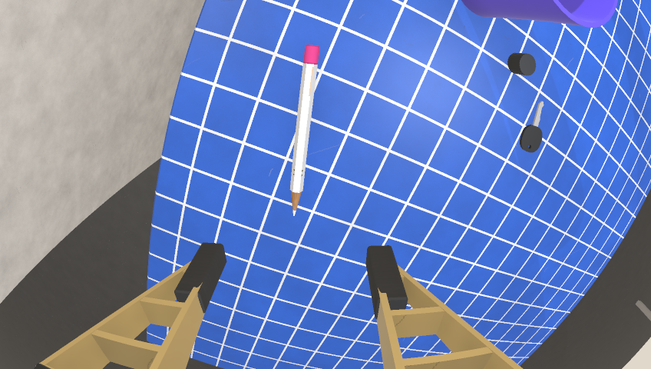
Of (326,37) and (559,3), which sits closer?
(559,3)

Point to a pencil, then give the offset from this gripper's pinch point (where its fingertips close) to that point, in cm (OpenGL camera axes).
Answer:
[303,122], offset (-0.7, 7.0, -13.5)

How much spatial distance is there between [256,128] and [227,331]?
0.835ft

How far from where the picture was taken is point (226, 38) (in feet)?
0.698

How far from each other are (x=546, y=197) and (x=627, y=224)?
0.744 ft

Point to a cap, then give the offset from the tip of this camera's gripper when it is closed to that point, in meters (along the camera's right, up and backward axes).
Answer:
(521, 64), offset (0.174, 0.123, -0.109)

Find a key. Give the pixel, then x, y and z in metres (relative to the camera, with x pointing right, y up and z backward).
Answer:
(532, 133), at (0.199, 0.049, -0.247)

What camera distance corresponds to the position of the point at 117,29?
397 mm

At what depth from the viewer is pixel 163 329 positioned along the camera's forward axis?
0.338 metres

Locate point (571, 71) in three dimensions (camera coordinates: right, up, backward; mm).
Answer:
(247, 113, -225)

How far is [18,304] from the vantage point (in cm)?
119.7

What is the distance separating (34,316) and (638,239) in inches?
150.69

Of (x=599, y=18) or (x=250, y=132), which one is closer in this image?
(x=599, y=18)

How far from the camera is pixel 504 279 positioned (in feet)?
1.057

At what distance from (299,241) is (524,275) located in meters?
0.288

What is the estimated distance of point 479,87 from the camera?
23.3cm

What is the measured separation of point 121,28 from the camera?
16.03 inches

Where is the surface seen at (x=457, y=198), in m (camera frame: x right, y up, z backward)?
(0.126, -0.014, -0.274)

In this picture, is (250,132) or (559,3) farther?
(250,132)

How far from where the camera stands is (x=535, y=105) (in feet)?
0.785
